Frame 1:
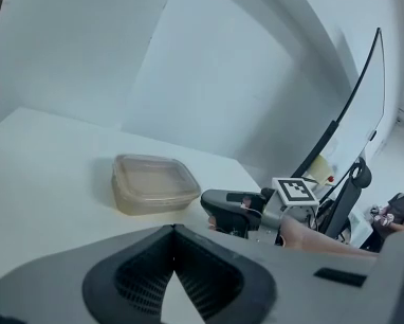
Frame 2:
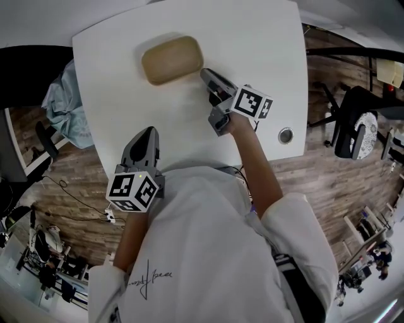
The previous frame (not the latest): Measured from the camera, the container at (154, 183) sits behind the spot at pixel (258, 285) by 8 inches.
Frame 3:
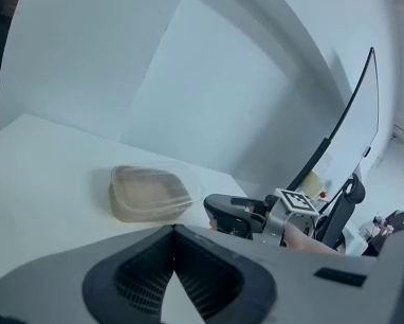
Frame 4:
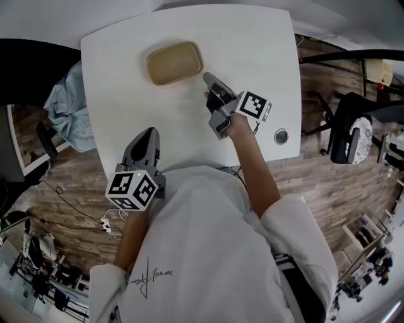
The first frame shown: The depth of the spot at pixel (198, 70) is 22 inches.
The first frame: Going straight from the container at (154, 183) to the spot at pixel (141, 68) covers 17 inches.
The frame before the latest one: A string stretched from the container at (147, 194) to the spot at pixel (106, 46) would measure 14 inches.
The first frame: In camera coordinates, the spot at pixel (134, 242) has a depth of 3 inches.
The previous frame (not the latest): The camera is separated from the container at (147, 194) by 11 inches.
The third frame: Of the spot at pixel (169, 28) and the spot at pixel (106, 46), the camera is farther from the spot at pixel (169, 28).
